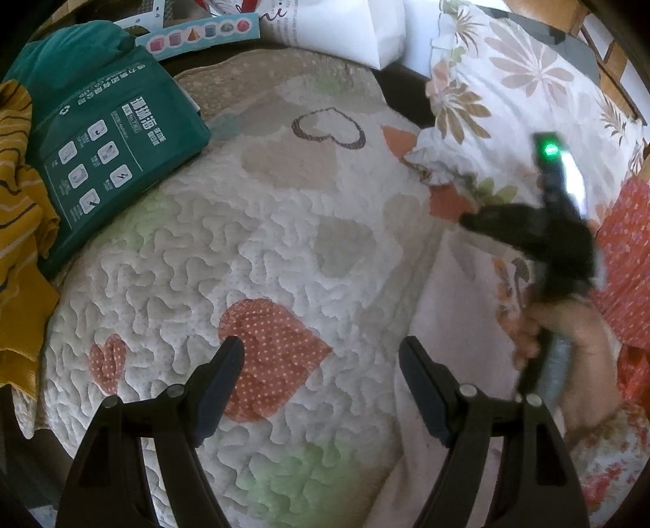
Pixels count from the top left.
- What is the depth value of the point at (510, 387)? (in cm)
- 19.9 centimeters, roughly.
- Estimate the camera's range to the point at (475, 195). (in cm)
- The depth is 33.1 centimeters.
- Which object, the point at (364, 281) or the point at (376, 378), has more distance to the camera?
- The farther one is the point at (364, 281).
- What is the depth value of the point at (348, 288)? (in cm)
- The depth is 21.2 centimeters.
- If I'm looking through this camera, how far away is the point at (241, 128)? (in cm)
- 27.1 centimeters.
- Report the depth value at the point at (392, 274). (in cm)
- Maybe 23.0 centimeters.
